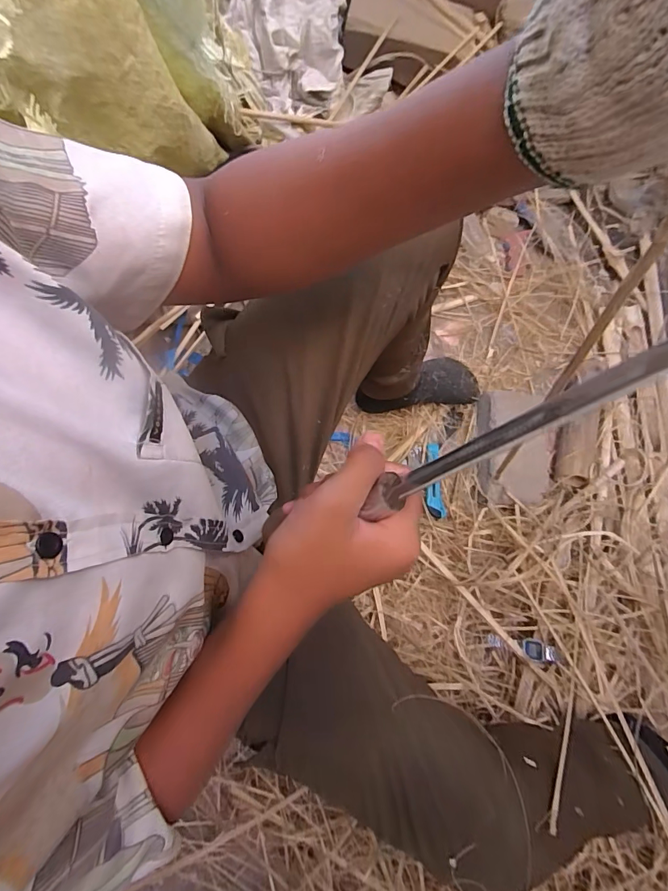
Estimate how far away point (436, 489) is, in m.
0.741
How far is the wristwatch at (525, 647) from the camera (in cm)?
66.8
